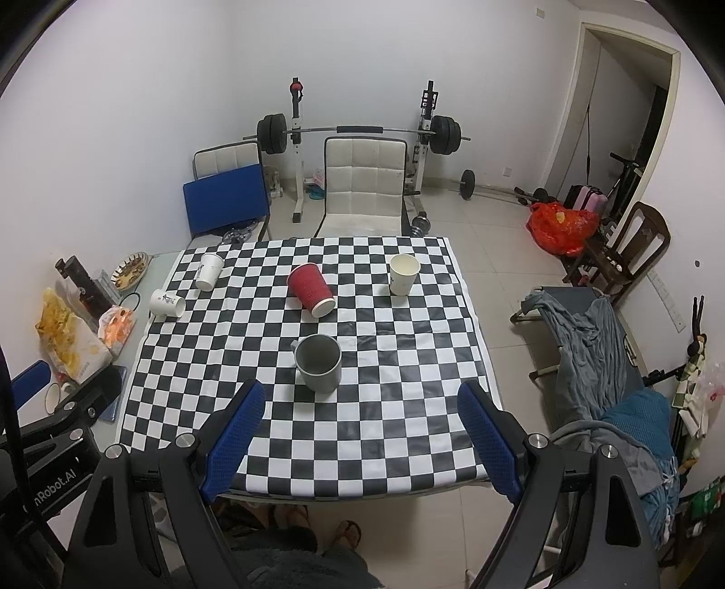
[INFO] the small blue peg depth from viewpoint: No small blue peg visible.
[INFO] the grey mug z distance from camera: 53.9 centimeters.
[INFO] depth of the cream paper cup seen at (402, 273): 63.6 centimeters.
